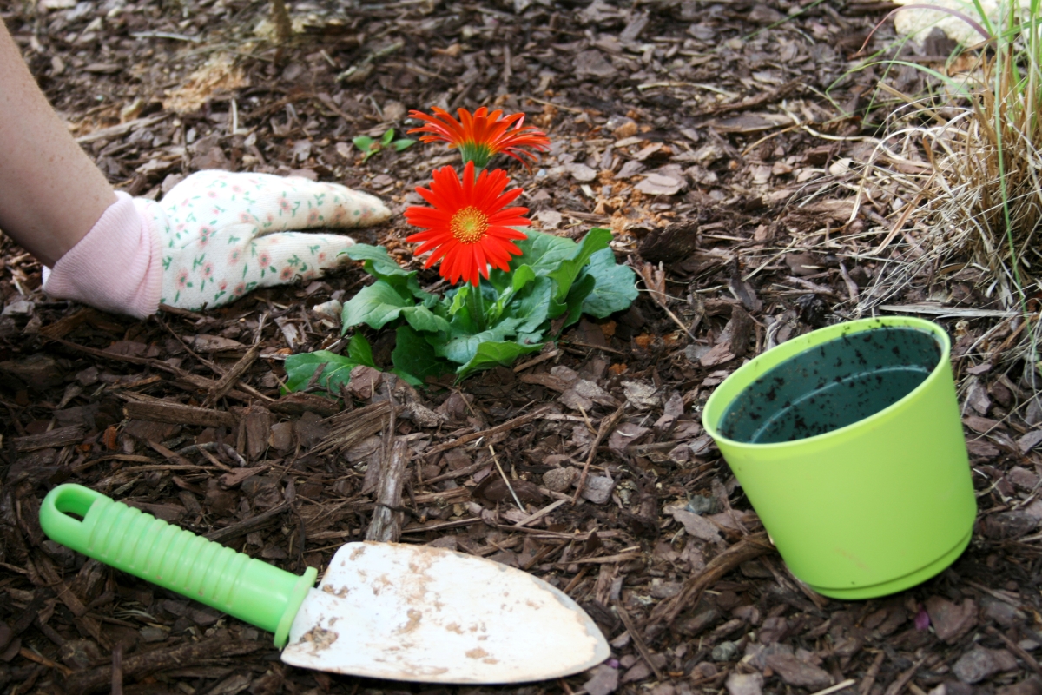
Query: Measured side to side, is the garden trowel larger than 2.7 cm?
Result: yes
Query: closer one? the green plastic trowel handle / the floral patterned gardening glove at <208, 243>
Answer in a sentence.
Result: Measured from the camera, the closer of the green plastic trowel handle and the floral patterned gardening glove at <208, 243> is the green plastic trowel handle.
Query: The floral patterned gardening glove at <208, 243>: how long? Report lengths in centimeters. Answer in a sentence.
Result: The actual length of the floral patterned gardening glove at <208, 243> is close to 24.0 cm.
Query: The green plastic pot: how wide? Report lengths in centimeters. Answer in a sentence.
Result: The green plastic pot has a width of 12.6 cm.
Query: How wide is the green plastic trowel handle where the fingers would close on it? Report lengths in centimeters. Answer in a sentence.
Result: The width of the green plastic trowel handle is 3.0 cm.
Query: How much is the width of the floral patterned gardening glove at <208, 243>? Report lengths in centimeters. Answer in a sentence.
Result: The real width of the floral patterned gardening glove at <208, 243> is roughly 9.1 cm.
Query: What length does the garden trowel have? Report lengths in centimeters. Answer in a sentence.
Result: The span of the garden trowel along its longest direction is 28.3 cm.
